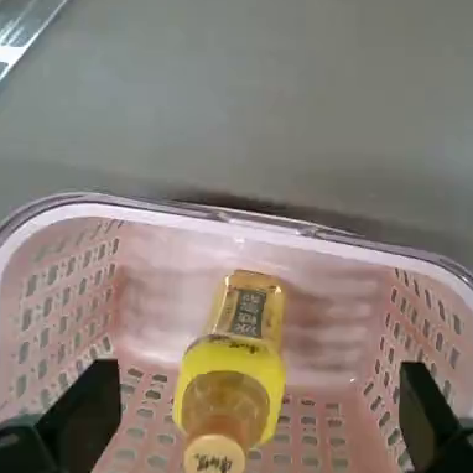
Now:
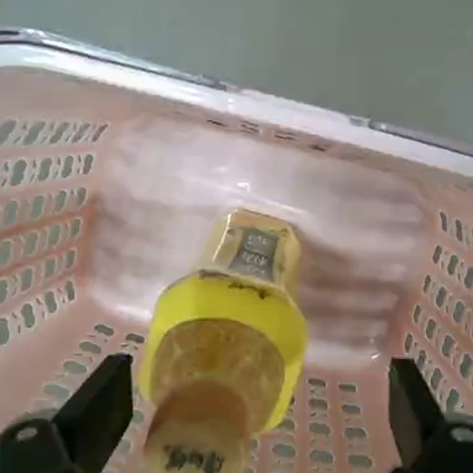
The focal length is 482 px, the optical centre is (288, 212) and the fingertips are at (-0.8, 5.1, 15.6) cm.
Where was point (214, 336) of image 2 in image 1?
[222, 382]
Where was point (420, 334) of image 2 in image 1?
[384, 360]
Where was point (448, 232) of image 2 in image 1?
[400, 279]
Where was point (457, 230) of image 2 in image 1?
[405, 279]
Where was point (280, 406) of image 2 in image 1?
[269, 428]
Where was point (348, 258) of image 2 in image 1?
[325, 300]
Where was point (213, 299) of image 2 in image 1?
[219, 356]
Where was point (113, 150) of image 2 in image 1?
[133, 232]
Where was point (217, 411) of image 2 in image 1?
[226, 433]
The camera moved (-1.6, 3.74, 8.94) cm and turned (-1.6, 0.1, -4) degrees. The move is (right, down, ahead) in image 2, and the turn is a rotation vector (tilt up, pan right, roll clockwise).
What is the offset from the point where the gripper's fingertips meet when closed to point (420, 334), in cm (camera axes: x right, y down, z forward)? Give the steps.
Match in image 1: (384, 360)
Lens distortion: small
With the camera's turn undone = (384, 360) rotated by (1.6, -0.1, 4) degrees = (372, 352)
Shift in x = 372 − 420 = -48 px
Pixels from centre = 372 − 288 = 84 px
Depth = (focal length × move right − pixels from centre × move ahead) / shift = (482 × (-1.6) − 84 × 8.94) / (-48) = (-771.2 − 750.96) / (-48) = -1522.16 / (-48) = 31.7 cm
Right of the camera = (x − centre x) × depth / focal length = (420 − 288) × 31.7 / 482 = 8.7 cm
Down from the camera = (y − centre y) × depth / focal length = (334 − 212) × 31.7 / 482 = 8.0 cm
Offset = (right, down, depth) − fingertips = (8.7, 8.0, 31.7) − (-0.8, 5.1, 15.6) = (9.5, 2.9, 16.1) cm
Between the fingers? no
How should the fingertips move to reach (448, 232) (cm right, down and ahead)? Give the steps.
Match in image 1: (400, 279)
Lens distortion: small
With the camera's turn undone = (400, 279) rotated by (1.6, -0.1, 4) degrees = (394, 273)
Shift in x = 394 − 448 = -54 px
Pixels from centre = 394 − 288 = 106 px
Depth = (focal length × move right − pixels from centre × move ahead) / shift = (482 × (-1.6) − 106 × 8.94) / (-54) = (-771.2 − 947.64) / (-54) = -1718.84 / (-54) = 31.8 cm
Right of the camera = (x − centre x) × depth / focal length = (448 − 288) × 31.8 / 482 = 10.6 cm
Down from the camera = (y − centre y) × depth / focal length = (232 − 212) × 31.8 / 482 = 1.3 cm
Offset = (right, down, depth) − fingertips = (10.6, 1.3, 31.8) − (-0.8, 5.1, 15.6) = (11.4, -3.8, 16.2) cm
Between the fingers? no
